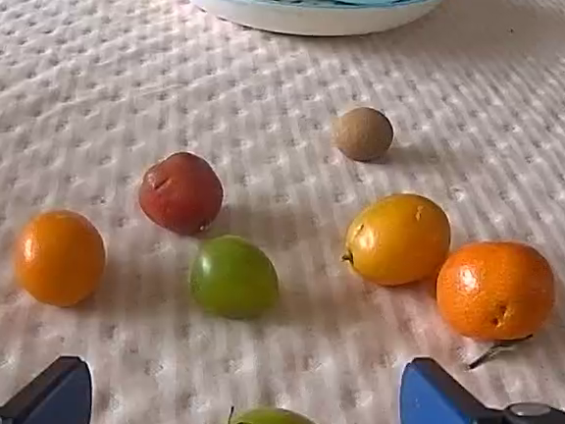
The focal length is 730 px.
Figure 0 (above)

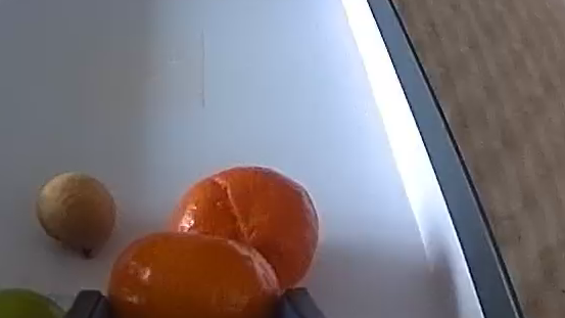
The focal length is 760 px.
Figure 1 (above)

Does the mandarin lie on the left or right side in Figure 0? right
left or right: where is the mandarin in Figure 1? left
